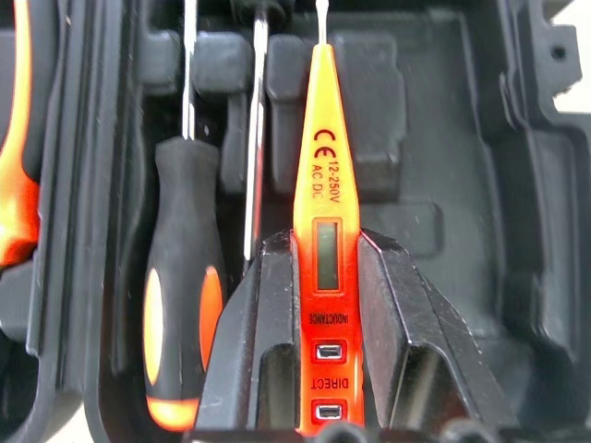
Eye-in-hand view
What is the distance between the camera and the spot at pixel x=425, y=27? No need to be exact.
13 cm.

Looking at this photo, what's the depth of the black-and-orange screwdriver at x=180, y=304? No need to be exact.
10 cm.

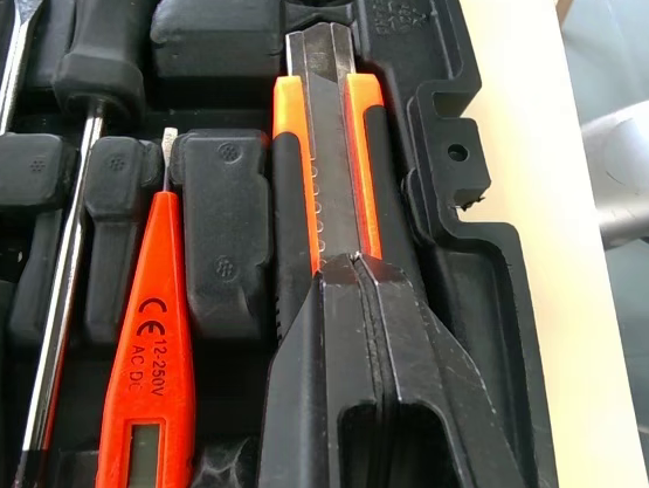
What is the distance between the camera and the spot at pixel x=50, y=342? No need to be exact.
10 cm.

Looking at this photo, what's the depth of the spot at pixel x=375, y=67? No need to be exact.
12 cm.

